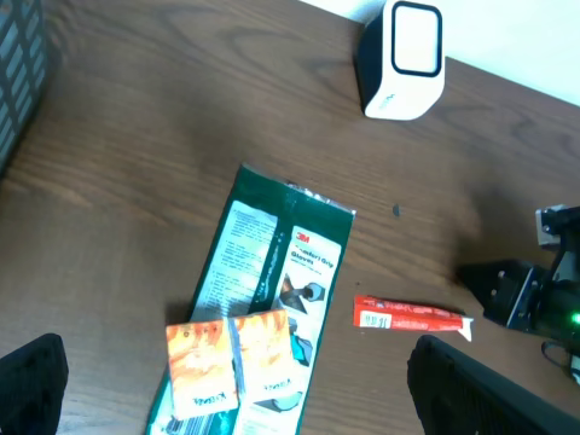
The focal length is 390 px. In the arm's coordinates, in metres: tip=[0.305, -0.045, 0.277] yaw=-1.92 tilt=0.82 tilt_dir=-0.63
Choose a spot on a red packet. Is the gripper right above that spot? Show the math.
Red packet: pixel (378, 313)
Going straight down, the gripper lands at: (143, 350)
Offset right in the image ≈ 0.249 m
Offset up in the image ≈ 0.042 m
Image right, in the arm's axes = (cos(yaw), sin(yaw)) = (cos(-1.92), sin(-1.92)) = (-0.342, -0.940)
Image up, in the arm's axes = (-sin(yaw), cos(yaw)) = (0.940, -0.342)
Move = offset right × image right + offset up × image up = 0.249 × (-0.342, -0.940) + 0.042 × (0.940, -0.342) = (-0.046, -0.248) m
Goal = tip + move = (0.305, -0.045) + (-0.046, -0.248) = (0.259, -0.293) m
Length of the move = √((-0.046)² + (-0.248)²) = 0.252 m
Lined up (within 0.02 m)? 0.252 ≥ 0.02, so no
